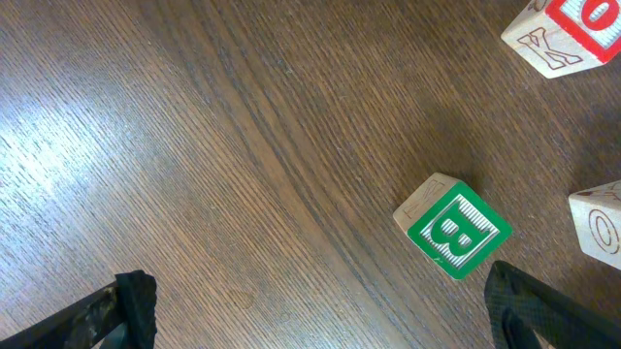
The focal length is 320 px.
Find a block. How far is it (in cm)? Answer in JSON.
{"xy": [447, 219], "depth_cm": 12.1}
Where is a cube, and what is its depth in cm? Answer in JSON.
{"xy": [594, 203], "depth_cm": 13.0}
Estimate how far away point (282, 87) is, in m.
0.151
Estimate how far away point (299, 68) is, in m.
0.149
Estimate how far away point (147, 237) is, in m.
0.166
